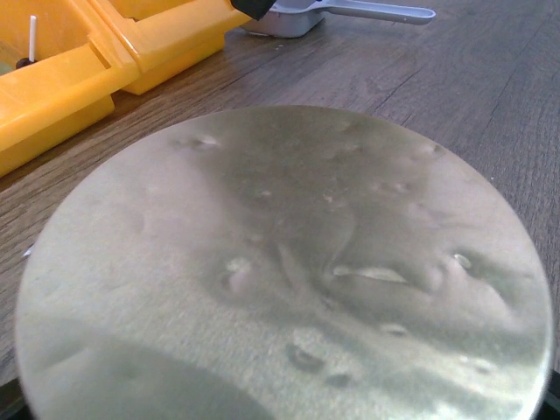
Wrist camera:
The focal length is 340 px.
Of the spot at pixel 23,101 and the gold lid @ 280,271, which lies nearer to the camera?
gold lid @ 280,271

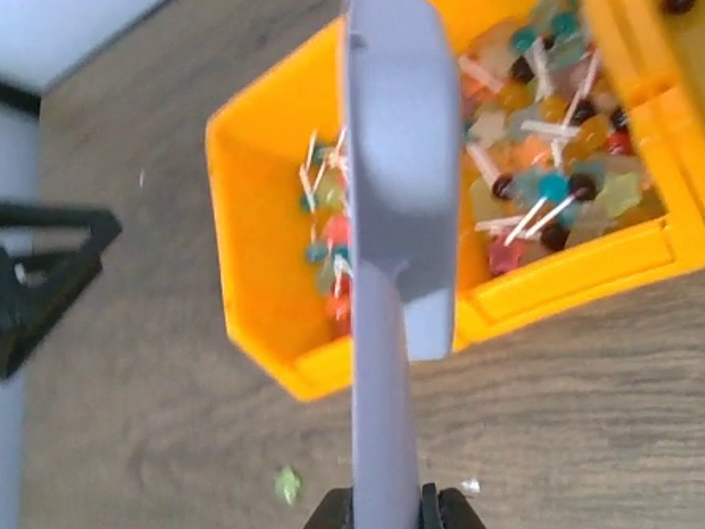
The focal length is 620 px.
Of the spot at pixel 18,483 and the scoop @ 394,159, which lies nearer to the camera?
scoop @ 394,159

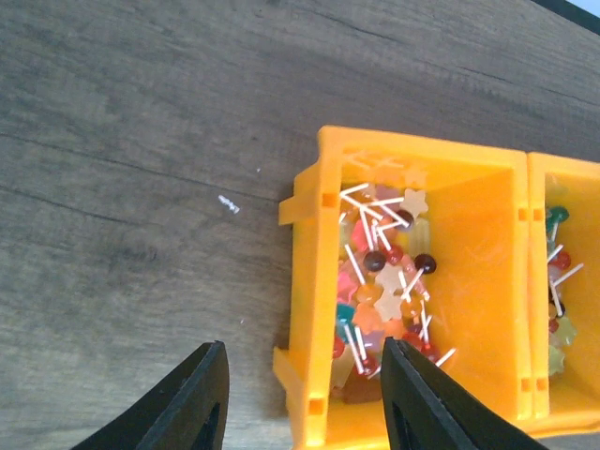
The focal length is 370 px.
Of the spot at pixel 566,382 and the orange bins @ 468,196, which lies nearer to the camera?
orange bins @ 468,196

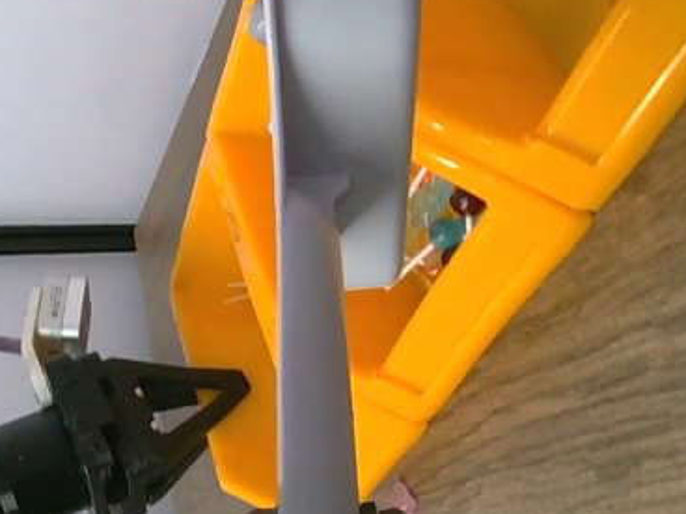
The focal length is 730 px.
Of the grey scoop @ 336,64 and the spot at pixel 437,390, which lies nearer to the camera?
grey scoop @ 336,64

